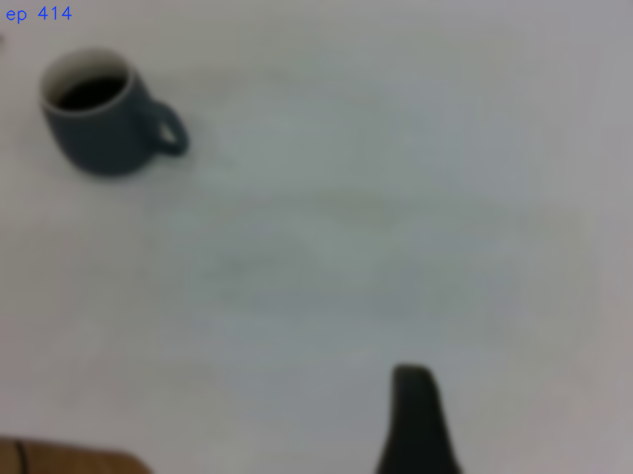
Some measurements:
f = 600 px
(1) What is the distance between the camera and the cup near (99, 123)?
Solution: 51.1 centimetres
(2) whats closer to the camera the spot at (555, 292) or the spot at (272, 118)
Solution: the spot at (555, 292)
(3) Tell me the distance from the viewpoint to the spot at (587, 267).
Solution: 53.0 centimetres
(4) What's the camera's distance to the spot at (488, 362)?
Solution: 48.6 centimetres
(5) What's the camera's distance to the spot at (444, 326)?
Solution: 50.1 centimetres
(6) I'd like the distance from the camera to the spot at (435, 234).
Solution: 54.5 centimetres
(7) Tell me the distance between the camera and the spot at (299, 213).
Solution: 55.5 centimetres
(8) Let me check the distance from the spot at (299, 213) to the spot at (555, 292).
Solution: 23.3 centimetres
